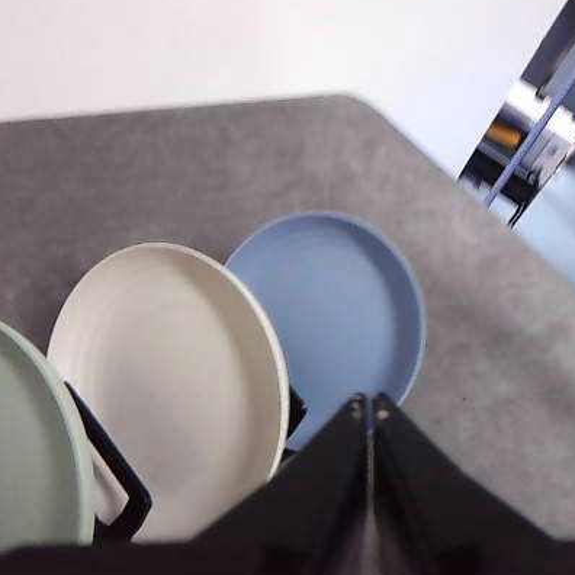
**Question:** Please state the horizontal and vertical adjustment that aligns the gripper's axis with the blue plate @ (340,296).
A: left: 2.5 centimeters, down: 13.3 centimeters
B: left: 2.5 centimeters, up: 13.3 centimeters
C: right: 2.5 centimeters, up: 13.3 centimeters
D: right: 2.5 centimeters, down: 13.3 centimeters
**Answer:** A: left: 2.5 centimeters, down: 13.3 centimeters

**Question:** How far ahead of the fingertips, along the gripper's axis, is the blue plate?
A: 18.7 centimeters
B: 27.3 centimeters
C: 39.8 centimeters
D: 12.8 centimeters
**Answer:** C: 39.8 centimeters

